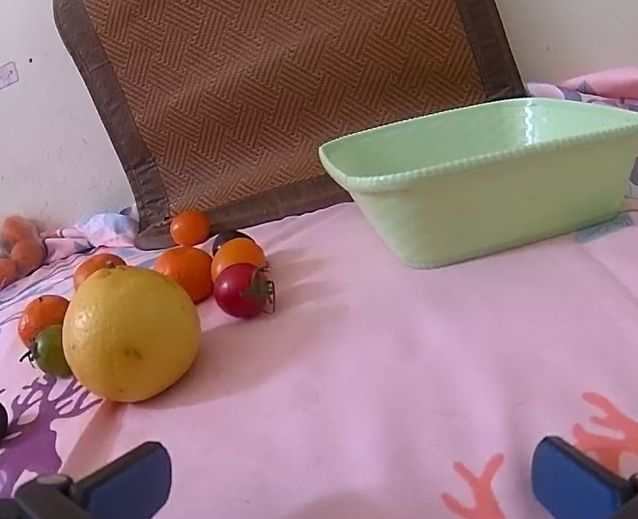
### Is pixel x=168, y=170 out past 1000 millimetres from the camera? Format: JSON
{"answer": false}

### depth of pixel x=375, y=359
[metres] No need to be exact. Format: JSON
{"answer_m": 0.21}

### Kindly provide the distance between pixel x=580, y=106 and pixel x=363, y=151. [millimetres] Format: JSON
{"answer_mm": 156}

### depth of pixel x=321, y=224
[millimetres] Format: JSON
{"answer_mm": 385}

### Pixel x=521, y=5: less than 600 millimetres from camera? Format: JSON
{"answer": true}

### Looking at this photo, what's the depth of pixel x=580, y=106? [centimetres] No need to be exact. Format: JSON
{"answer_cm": 32}

